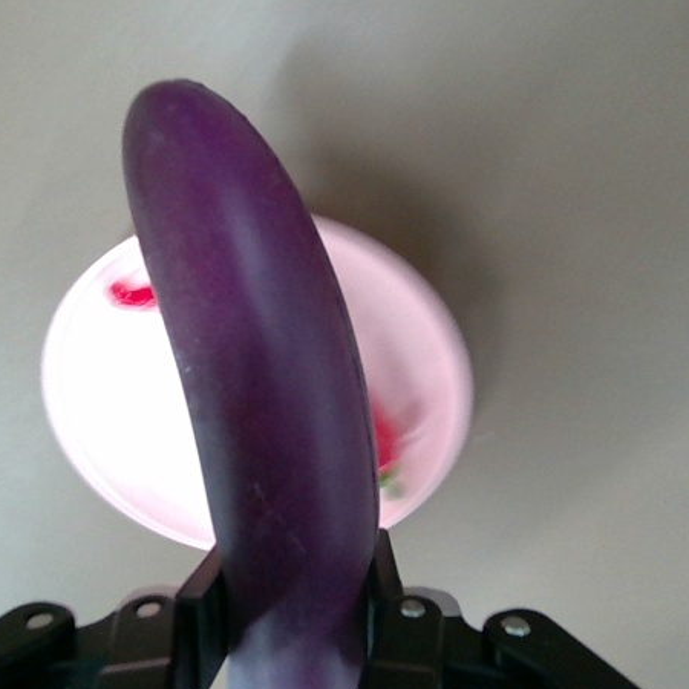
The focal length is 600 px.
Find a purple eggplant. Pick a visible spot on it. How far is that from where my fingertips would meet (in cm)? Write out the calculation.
Where the fingertips would meet: at (302, 560), depth ≈ 16.4 cm
Purple eggplant: at (251, 305), depth ≈ 11.4 cm
Forward = object depth - fingertip depth = 11.4 - 16.4 = -5.0 cm
Right of the fingertips ≈ -0.7 cm
Down from the fingertips ≈ -6.8 cm
Straight-line distance = √(forward² + right² + down²) = √((-5.0)² + (-0.7)² + (-6.8)²) = 8.5 cm
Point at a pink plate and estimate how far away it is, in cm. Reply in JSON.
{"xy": [112, 391], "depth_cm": 30.2}
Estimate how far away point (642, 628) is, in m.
0.398
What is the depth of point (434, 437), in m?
0.298
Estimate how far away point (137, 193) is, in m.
0.124
